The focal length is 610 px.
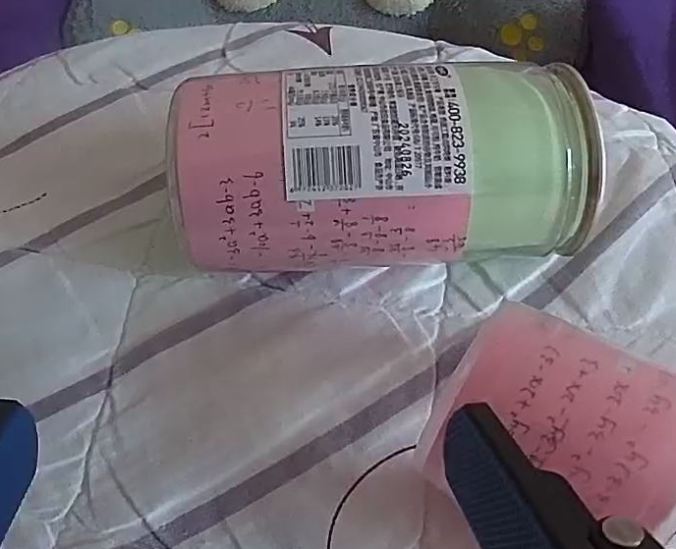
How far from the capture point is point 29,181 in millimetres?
240

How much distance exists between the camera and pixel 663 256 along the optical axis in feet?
0.71

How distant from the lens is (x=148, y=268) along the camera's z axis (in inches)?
8.61

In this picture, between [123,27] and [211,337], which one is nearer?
[211,337]

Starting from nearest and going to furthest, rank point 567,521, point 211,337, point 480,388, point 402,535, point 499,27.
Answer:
point 567,521 → point 480,388 → point 402,535 → point 211,337 → point 499,27

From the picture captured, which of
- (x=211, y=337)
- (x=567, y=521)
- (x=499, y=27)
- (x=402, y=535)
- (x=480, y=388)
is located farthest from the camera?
(x=499, y=27)

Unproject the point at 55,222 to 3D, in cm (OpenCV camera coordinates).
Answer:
(-11.5, -2.1, 22.9)

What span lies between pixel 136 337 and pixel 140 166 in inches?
3.19

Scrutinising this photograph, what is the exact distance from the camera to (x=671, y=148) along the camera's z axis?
10.03 inches

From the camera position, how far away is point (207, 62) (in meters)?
0.28

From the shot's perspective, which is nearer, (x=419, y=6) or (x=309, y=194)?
(x=309, y=194)

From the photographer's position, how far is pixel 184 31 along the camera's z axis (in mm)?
300

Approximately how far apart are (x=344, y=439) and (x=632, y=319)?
4.46 inches

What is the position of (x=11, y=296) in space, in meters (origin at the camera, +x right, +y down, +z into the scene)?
(-0.126, 0.009, 0.211)

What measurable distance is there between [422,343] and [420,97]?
8.1 cm

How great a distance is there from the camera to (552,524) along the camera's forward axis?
81 millimetres

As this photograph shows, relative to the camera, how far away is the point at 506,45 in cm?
64.2

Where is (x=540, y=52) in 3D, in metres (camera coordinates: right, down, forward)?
(0.236, -0.244, 0.627)

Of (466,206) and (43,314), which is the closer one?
(466,206)

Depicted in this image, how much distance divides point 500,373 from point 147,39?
253 millimetres

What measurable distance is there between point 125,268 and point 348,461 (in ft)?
0.36

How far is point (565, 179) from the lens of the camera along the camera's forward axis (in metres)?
0.18

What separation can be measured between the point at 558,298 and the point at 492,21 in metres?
0.53
